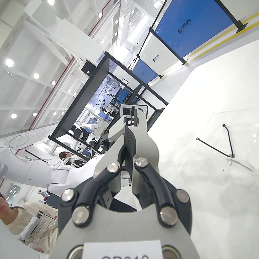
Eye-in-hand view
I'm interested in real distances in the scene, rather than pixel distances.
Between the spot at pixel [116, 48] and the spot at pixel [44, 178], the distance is 495 cm.
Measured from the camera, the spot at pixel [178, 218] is 6 cm away.
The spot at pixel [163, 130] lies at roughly 48 cm from the camera.
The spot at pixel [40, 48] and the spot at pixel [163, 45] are 247 cm apart.
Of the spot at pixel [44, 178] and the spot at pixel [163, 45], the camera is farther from the spot at pixel [163, 45].
